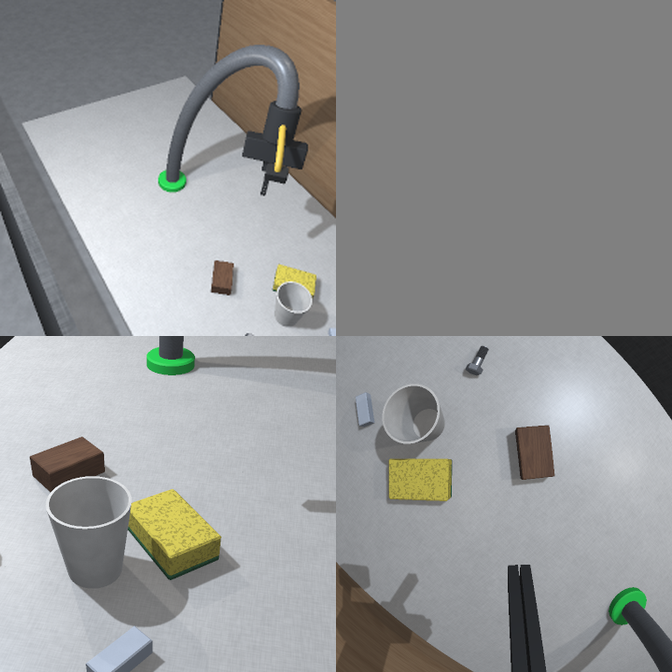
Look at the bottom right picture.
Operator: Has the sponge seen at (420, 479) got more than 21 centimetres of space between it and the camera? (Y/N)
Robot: Y
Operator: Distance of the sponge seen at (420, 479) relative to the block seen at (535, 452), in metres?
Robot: ~0.181 metres
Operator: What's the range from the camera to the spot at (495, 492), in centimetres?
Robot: ~39.3 centimetres
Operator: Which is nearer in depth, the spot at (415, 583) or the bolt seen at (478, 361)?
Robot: the bolt seen at (478, 361)
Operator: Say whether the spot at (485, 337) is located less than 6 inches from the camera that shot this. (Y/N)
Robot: N
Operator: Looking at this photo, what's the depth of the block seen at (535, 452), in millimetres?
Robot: ~352 millimetres
